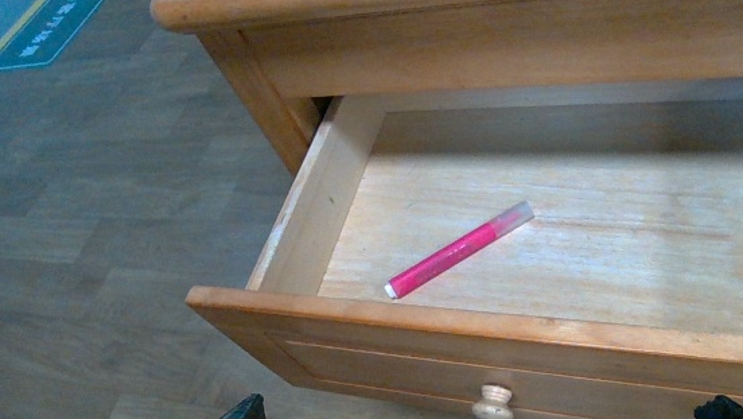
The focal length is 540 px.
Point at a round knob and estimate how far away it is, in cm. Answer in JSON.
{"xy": [494, 400], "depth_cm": 31.3}
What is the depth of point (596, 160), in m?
0.42
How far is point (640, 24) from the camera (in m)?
0.28
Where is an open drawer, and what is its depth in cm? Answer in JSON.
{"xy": [405, 349], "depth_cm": 30.2}
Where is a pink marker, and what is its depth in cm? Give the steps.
Pixel: (458, 249)
Edge pixels: (386, 295), (530, 207)
Size in pixels = √((530 − 386)² + (295 − 207)²) = 169 px
Actual size ≈ 12.8 cm
Distance from the camera = focal length × actual size ÷ size in pixels = 540 × 12.8 ÷ 169 = 40.9 cm
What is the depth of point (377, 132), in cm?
50.2
